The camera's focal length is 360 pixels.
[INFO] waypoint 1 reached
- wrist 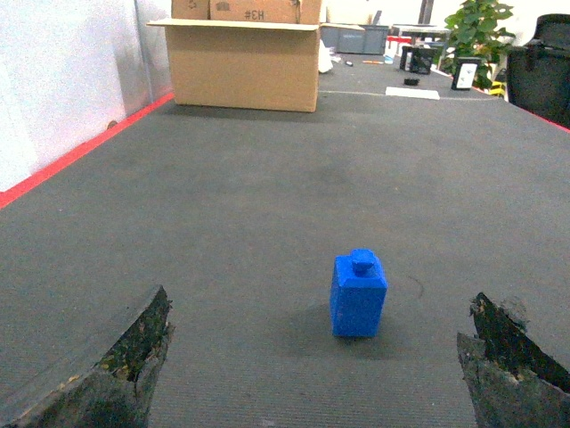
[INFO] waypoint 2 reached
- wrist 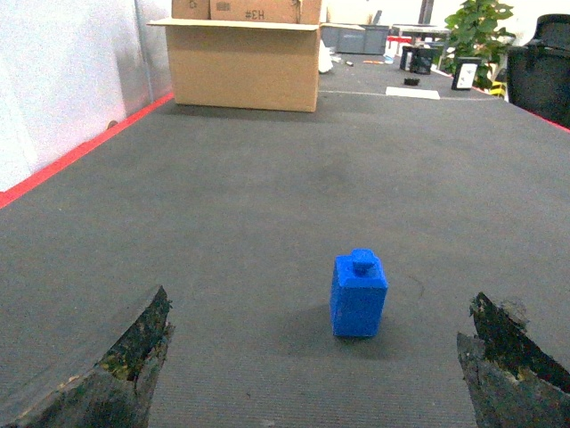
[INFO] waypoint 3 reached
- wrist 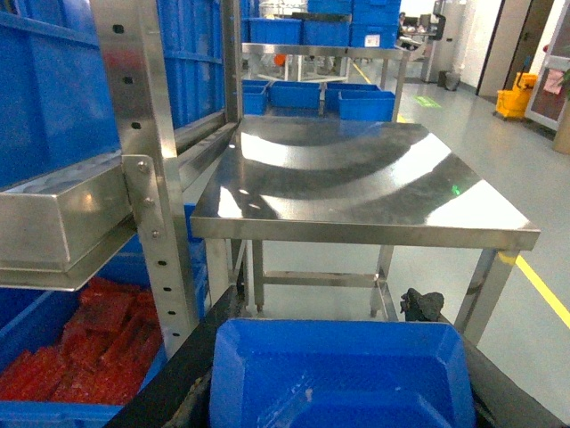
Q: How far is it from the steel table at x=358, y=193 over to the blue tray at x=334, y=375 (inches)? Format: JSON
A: {"estimate_in": 24.4}
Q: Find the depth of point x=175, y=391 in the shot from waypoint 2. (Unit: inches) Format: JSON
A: {"estimate_in": 12.5}
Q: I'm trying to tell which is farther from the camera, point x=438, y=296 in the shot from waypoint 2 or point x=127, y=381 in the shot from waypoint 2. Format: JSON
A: {"estimate": "point x=438, y=296 in the shot from waypoint 2"}
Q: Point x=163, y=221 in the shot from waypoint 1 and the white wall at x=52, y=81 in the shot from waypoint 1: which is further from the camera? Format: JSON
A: {"estimate": "white wall at x=52, y=81 in the shot from waypoint 1"}
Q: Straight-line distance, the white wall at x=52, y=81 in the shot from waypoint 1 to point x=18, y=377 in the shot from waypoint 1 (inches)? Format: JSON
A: {"estimate_in": 25.6}
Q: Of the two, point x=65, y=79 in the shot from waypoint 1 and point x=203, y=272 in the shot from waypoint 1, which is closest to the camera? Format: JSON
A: {"estimate": "point x=203, y=272 in the shot from waypoint 1"}
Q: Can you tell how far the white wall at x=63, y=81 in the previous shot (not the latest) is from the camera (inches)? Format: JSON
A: {"estimate_in": 30.3}
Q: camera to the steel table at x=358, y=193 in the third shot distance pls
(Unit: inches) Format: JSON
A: {"estimate_in": 26.1}
